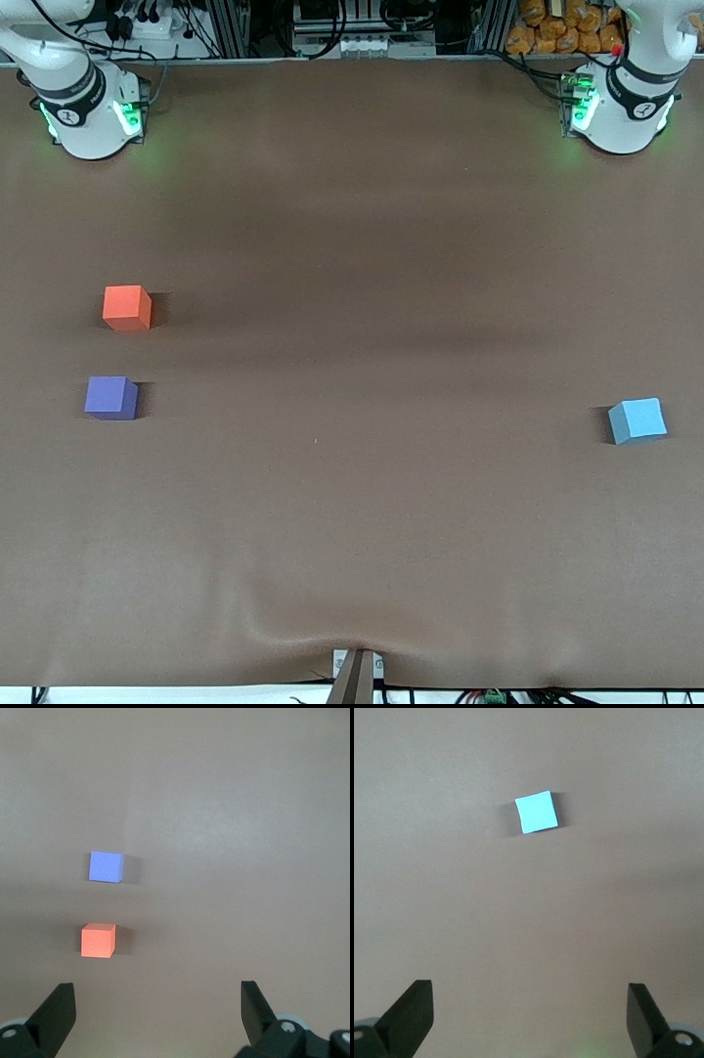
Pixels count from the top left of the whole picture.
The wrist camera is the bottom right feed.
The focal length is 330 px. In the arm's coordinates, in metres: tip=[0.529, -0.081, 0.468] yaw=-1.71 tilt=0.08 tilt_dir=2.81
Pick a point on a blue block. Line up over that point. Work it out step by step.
Blue block: at (537, 811)
Spot straight below the gripper: (549, 869)
Offset right in the image ≈ -0.018 m
Offset up in the image ≈ 0.106 m
Image right, in the arm's axes = (cos(yaw), sin(yaw)) = (cos(-1.71), sin(-1.71)) = (-0.139, -0.990)
Image up, in the arm's axes = (-sin(yaw), cos(yaw)) = (0.990, -0.139)
Move = offset right × image right + offset up × image up = -0.018 × (-0.139, -0.990) + 0.106 × (0.990, -0.139) = (0.107, 0.003) m
Target = tip + move = (0.529, -0.081) + (0.107, 0.003) = (0.636, -0.078) m
Distance to move = √(0.107² + 0.003²) = 0.107 m
Lined up before the move (within 0.02 m)? 0.107 ≥ 0.02, so no
